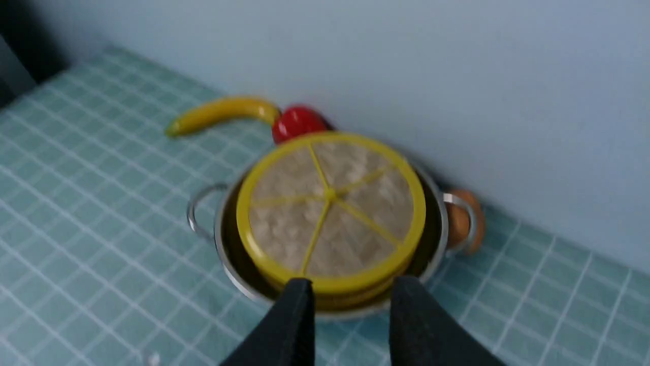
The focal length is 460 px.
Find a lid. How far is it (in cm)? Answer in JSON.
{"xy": [332, 210], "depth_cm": 50.4}
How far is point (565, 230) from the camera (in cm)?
59.3
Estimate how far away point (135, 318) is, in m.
0.528
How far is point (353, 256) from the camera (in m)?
0.473
